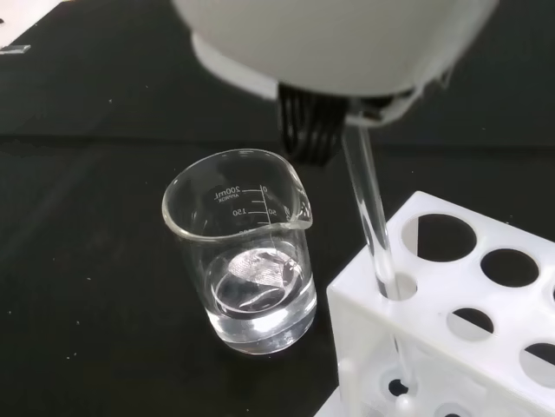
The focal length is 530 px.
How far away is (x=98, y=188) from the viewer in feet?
1.425

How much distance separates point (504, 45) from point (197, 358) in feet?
1.320

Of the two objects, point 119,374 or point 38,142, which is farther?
point 38,142

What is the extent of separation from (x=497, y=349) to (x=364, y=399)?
0.100 metres

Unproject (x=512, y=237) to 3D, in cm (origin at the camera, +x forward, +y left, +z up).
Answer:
(22.1, -9.6, -1.2)

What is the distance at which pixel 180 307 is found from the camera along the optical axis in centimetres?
33.2

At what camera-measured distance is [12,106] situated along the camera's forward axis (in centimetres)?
56.3

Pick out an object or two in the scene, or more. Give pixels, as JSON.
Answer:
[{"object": "rod", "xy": [375, 228]}, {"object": "beaker", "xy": [251, 261]}]

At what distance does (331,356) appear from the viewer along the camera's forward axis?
29.1 centimetres

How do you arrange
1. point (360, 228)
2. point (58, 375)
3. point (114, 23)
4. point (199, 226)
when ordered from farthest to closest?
point (114, 23)
point (360, 228)
point (58, 375)
point (199, 226)

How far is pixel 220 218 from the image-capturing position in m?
0.299

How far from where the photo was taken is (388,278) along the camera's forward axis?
0.206 meters

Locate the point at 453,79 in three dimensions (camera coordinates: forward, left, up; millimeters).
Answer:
(472, -153, 115)

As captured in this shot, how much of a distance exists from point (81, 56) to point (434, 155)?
0.439m

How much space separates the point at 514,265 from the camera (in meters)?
0.312

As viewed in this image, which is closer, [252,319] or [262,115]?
[252,319]

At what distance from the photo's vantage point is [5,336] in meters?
0.337

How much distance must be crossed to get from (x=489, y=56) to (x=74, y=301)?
0.407m
